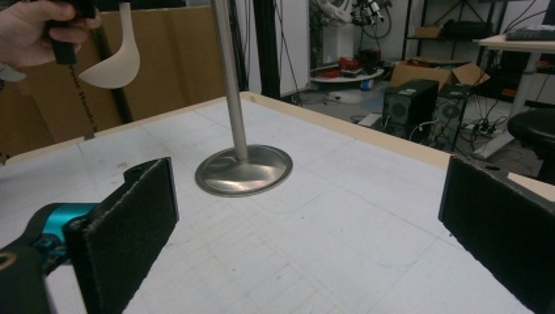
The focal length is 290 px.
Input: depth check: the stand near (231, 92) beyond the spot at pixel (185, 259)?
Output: yes
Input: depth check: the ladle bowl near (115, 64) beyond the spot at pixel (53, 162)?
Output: no
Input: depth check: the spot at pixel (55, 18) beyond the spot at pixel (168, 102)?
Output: no
